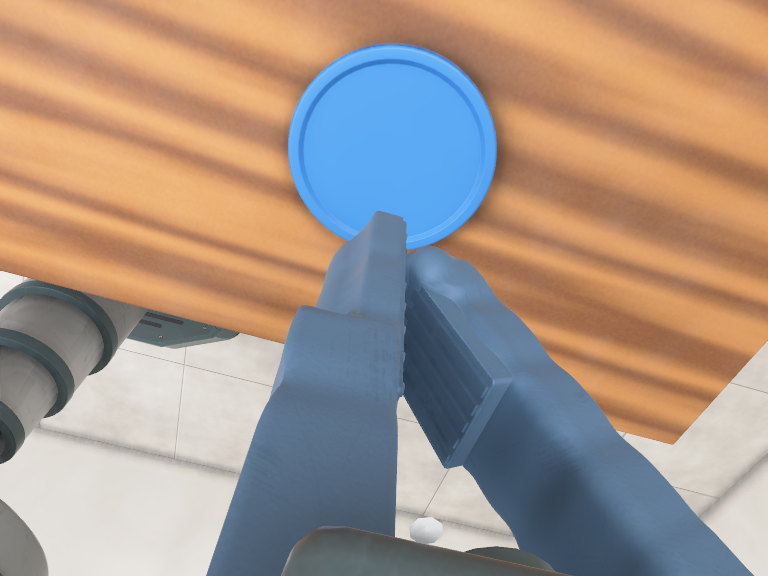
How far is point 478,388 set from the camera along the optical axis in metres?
0.100

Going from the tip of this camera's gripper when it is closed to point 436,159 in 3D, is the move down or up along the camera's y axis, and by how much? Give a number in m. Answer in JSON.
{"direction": "up", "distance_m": 0.052}

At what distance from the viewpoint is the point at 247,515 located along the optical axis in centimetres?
5.8

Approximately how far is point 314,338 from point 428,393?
1.56 inches

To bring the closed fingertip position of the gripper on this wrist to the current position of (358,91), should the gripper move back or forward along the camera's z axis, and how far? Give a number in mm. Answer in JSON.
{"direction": "forward", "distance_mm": 67}

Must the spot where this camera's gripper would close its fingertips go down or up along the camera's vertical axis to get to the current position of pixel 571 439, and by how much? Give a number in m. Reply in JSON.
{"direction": "down", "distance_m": 0.033}

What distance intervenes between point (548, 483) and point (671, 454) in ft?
5.292

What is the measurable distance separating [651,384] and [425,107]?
0.700 ft

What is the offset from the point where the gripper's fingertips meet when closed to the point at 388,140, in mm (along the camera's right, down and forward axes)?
(-1, -59, 77)

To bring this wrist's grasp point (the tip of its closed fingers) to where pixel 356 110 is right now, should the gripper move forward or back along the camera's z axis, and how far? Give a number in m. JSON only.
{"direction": "forward", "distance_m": 0.071}

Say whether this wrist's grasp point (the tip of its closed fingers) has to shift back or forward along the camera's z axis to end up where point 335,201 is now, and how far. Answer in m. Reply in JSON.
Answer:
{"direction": "forward", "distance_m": 0.094}

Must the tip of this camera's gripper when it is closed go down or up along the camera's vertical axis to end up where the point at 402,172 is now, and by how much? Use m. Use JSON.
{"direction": "up", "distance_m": 0.047}

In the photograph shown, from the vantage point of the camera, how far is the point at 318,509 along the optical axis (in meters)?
0.061

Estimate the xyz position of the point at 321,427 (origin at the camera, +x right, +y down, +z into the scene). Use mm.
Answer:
(-9, 19, 71)

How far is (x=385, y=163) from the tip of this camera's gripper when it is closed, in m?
0.097

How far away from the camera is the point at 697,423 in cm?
136.9

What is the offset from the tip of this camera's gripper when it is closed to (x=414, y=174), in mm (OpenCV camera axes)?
(11, -46, 85)

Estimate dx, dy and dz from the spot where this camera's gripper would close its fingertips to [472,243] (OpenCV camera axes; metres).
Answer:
(0.042, -0.016, 0.110)

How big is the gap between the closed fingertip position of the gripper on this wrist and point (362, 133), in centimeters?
9.9

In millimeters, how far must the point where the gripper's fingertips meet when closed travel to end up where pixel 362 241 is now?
22
